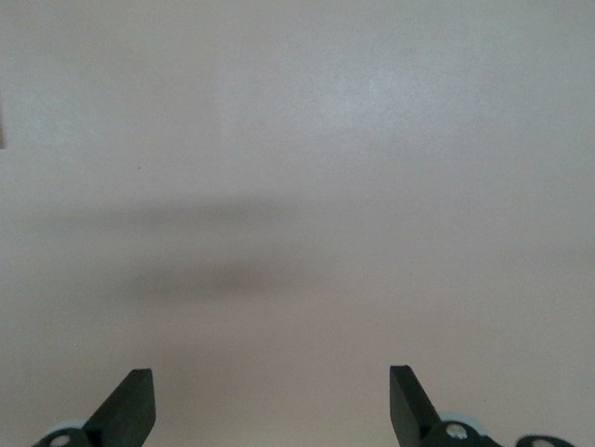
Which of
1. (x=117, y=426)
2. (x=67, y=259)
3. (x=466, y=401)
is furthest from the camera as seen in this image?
(x=466, y=401)

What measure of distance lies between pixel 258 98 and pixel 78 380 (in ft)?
1.61

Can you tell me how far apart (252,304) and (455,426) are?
0.49 meters

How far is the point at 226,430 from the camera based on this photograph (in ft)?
2.01

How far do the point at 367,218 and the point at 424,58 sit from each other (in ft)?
0.72

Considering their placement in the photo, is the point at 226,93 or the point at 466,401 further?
the point at 466,401

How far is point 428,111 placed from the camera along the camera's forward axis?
20.61 inches

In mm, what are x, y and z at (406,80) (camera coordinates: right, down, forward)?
(141, -185, 516)

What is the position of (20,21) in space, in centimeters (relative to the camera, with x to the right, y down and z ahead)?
(-34.9, -25.4, 50.3)

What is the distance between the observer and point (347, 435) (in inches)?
24.18

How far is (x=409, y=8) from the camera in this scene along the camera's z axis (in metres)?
0.50

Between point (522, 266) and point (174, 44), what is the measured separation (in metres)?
0.56

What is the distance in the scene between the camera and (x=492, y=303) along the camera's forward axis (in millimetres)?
573

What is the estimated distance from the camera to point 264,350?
58.8cm

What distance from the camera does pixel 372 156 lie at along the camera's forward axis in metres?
0.54

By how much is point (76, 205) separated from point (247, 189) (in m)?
0.24

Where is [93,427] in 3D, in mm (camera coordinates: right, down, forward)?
(-58, 59, 114)

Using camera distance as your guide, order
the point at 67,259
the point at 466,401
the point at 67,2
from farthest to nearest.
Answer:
the point at 466,401, the point at 67,259, the point at 67,2

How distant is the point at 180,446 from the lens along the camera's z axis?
2.029 feet

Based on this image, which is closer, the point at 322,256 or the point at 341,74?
the point at 341,74

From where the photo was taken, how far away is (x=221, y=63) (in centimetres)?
51.3

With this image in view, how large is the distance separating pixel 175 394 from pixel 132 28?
51.4 centimetres

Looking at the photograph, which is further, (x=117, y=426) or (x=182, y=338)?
(x=182, y=338)
